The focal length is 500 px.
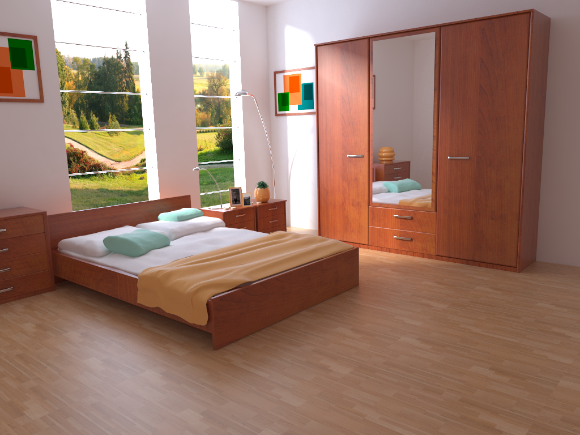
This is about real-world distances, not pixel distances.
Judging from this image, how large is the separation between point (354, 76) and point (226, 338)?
9.62 feet

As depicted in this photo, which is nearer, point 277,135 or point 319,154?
point 319,154

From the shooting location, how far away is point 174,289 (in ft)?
9.53

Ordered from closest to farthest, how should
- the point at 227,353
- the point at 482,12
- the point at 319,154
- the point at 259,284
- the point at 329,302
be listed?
the point at 227,353
the point at 259,284
the point at 329,302
the point at 482,12
the point at 319,154

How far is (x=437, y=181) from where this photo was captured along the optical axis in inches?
171

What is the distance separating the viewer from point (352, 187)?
4.92 meters

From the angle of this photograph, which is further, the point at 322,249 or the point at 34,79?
the point at 34,79

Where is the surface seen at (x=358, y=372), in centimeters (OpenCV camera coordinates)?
(34, 76, 245)

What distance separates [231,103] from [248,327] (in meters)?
3.54

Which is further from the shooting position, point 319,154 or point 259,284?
point 319,154

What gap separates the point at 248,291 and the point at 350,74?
2.69 metres

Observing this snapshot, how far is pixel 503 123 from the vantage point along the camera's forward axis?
3907 millimetres

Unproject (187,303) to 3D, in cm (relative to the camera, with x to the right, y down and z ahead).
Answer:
(-58, 48, 281)

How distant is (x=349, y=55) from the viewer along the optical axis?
15.5 feet

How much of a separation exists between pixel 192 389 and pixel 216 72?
5.91 m

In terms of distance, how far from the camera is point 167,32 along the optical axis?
4.89 meters

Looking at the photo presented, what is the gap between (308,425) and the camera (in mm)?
2031

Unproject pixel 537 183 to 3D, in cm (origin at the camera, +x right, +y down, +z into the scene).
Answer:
(205, -28, 416)

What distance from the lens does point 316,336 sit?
290 cm

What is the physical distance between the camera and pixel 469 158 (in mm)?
4123

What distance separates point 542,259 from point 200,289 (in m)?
3.06

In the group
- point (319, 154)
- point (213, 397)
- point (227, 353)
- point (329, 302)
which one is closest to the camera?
point (213, 397)

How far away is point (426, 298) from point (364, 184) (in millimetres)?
1622
